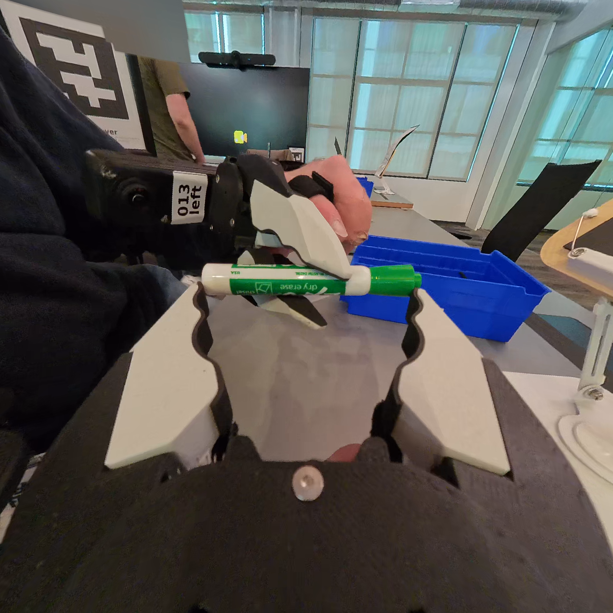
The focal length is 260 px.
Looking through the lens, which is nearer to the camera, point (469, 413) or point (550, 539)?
point (550, 539)

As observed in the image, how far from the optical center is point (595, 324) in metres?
0.27

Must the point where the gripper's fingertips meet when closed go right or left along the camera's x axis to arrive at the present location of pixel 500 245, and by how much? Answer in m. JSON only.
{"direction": "right", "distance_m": 0.883}

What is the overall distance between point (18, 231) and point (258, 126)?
150.94 inches

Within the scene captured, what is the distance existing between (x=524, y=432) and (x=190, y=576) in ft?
0.25

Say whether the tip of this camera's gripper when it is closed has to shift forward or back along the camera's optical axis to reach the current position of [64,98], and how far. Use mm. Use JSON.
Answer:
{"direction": "forward", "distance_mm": 109}

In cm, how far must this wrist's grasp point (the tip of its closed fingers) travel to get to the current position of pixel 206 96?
422.1

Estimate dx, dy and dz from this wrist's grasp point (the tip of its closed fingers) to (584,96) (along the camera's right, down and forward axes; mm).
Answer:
(4236, -3180, 3768)

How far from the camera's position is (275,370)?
336mm

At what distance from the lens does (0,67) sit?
8.46 inches

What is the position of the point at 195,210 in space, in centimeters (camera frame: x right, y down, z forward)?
(-9.1, -7.8, 20.9)

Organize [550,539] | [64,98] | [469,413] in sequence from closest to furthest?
[550,539] < [469,413] < [64,98]

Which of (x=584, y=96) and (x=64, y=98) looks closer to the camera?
(x=64, y=98)

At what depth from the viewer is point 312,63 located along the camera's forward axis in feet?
13.41

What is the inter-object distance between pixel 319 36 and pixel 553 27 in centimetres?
313.0

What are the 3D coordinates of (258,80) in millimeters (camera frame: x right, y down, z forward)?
(-572, -2704, 3083)

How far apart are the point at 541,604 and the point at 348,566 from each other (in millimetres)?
27

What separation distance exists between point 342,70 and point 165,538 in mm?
5592

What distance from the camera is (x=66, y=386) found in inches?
9.42

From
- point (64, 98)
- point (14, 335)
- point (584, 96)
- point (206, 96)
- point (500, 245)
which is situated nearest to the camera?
point (14, 335)

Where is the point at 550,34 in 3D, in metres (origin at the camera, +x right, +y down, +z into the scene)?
(3.243, -3.616, 3.413)

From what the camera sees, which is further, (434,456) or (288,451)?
(288,451)

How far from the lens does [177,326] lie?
0.10 metres

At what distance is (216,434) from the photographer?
0.07 meters

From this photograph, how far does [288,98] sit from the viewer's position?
312.5 cm

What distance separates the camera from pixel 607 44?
11.840 feet

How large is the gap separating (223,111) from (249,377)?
4.03 metres
